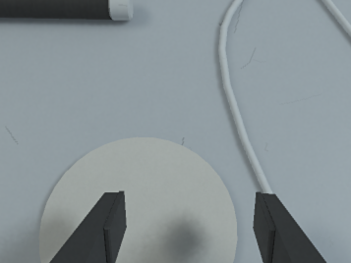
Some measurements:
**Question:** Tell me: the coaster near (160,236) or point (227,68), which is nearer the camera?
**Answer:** the coaster near (160,236)

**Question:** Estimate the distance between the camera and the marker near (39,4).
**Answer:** ~19.3 centimetres

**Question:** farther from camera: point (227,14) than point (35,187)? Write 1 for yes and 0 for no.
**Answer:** 1

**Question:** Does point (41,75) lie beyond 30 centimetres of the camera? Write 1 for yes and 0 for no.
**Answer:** 0

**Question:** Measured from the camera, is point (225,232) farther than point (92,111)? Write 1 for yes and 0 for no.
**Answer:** 0

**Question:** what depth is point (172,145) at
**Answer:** ~17.3 centimetres

